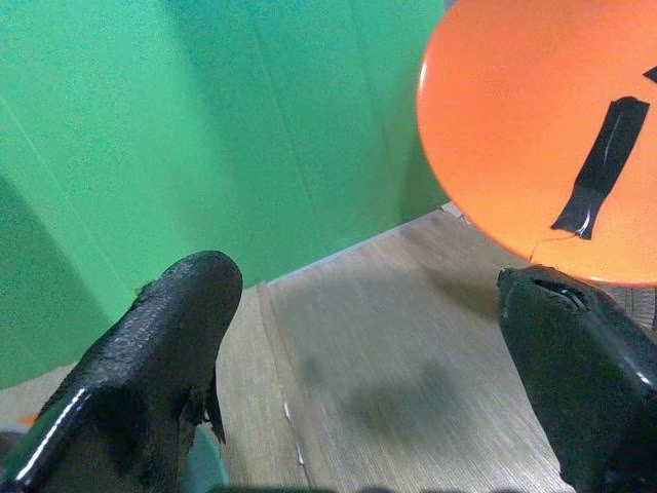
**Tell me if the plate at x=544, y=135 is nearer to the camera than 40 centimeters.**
yes

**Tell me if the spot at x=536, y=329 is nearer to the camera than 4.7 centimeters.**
no

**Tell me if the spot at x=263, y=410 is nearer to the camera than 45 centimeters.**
yes

